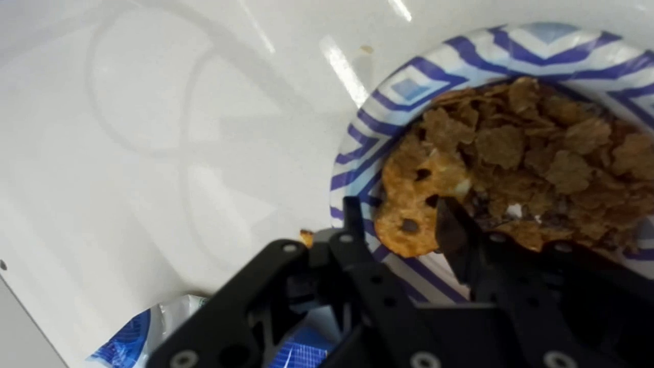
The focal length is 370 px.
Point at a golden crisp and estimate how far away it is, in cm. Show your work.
Position in the image: (500, 141)
Edges: (495, 163), (504, 126)
Size in pixels = sqrt((504 - 495)^2 + (163 - 126)^2) = 38 px
True size ≈ 1.6 cm
Depth = focal length * true size / size in pixels = 370 * 1.6 / 38 = 15.6 cm
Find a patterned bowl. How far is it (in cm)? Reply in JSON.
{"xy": [580, 59], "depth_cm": 12.7}
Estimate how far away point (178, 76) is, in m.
0.223
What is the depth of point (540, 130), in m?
0.148
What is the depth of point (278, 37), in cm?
19.3
